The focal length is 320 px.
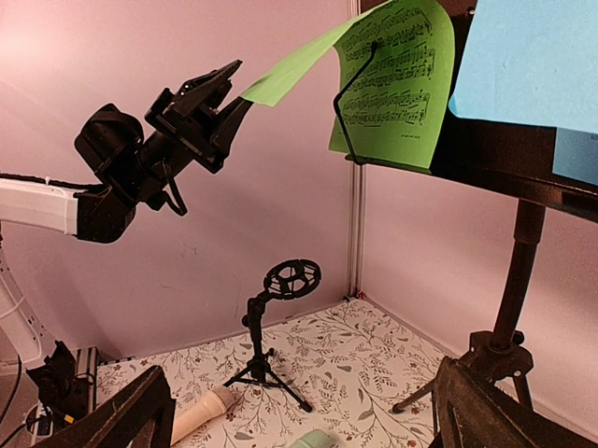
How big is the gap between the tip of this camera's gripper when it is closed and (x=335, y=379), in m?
0.54

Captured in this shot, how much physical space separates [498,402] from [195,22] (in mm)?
734

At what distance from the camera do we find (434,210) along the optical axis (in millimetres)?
645

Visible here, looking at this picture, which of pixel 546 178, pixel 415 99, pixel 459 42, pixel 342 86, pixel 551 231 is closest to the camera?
pixel 546 178

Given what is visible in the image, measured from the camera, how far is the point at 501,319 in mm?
213

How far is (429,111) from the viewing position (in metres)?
0.22

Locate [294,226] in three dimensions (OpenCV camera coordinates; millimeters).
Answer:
(-14, 10, 803)

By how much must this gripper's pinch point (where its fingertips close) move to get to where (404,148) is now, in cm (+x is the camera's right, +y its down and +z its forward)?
(8.4, -11.3, 15.5)

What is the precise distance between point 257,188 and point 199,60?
31.8 cm

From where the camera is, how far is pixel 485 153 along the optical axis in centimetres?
17.6

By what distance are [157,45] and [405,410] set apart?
84.3 centimetres

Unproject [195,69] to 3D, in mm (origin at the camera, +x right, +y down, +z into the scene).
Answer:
(-218, -320, 590)

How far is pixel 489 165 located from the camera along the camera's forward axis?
0.17 m

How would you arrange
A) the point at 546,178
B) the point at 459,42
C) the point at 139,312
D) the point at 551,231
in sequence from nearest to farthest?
the point at 546,178, the point at 459,42, the point at 551,231, the point at 139,312

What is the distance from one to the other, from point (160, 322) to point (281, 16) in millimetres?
782

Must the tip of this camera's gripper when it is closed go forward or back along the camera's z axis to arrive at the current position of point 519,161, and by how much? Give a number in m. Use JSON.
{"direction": "forward", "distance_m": 0.061}

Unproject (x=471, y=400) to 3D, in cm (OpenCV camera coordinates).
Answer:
(4.9, 5.1, 7.2)

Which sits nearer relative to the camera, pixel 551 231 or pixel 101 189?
pixel 101 189

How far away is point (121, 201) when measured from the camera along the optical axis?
1.057ft

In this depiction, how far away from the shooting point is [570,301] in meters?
0.38

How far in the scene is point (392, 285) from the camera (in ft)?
2.58

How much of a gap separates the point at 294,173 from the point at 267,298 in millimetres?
362

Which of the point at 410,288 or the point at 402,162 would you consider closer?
the point at 402,162

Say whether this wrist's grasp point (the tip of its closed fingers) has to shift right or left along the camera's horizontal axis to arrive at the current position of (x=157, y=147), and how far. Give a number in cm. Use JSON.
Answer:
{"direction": "left", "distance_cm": 15.3}

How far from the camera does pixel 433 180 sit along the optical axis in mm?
636

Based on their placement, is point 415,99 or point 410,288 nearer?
point 415,99

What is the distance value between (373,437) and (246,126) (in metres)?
0.66
